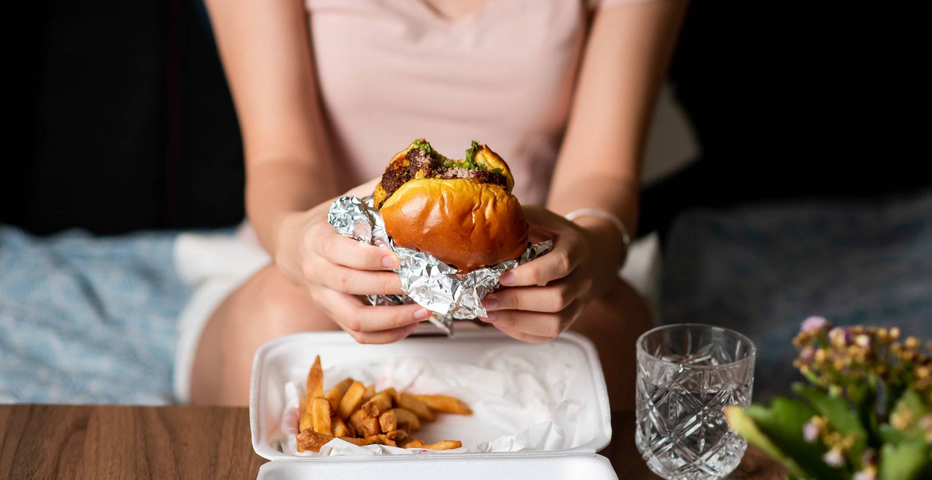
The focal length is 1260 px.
does the burger seen at (453, 205) sit closer to the lens than the spot at pixel (347, 101) does
Answer: yes
Which sits in front relative to the camera, the french fry seen at (319, 441) or the bracelet seen at (603, 216)?
Answer: the french fry
What is the depth value of the white paper liner seen at (487, 388) in centimeters?
Answer: about 81.8 centimetres
I need to know if the crumpled foil seen at (424, 268) is closer than 31 centimetres to the camera.
Answer: no
Is the distance from the camera to the spot at pixel (452, 276) greater than the distance to the spot at pixel (587, 138)?
Answer: no
